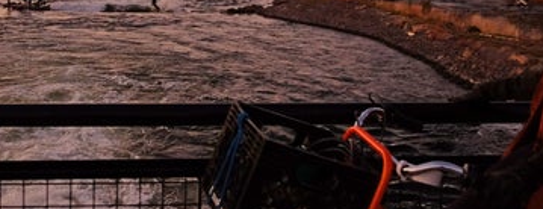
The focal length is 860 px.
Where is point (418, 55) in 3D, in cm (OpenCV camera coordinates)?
(443, -151, 2663)

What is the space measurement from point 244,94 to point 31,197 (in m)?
9.61

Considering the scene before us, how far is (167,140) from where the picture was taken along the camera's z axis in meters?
13.6

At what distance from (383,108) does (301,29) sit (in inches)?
1198

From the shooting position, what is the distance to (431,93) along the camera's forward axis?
20.9 metres

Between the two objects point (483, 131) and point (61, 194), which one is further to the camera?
point (483, 131)

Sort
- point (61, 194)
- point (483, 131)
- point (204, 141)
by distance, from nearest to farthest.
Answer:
point (61, 194)
point (204, 141)
point (483, 131)

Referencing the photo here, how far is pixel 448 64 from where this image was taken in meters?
24.5

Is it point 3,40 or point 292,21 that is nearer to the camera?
point 3,40

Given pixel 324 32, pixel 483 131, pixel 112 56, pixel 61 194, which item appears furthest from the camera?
pixel 324 32

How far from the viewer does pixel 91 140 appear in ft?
43.5

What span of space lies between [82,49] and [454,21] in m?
14.2

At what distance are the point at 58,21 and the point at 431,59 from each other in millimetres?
14649

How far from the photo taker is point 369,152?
9.70 feet

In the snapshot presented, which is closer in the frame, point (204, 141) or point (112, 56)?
point (204, 141)

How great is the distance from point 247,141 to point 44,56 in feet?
70.5

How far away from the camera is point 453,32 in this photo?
29204 millimetres

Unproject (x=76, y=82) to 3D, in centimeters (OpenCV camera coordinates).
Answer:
(-438, -49, 1900)

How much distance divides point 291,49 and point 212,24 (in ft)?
23.2

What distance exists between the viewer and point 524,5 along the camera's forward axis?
135 ft

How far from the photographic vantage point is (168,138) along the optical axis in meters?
13.8

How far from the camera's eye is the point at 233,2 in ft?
148

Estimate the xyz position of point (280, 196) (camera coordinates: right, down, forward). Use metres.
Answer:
(0.02, 0.24, 2.28)
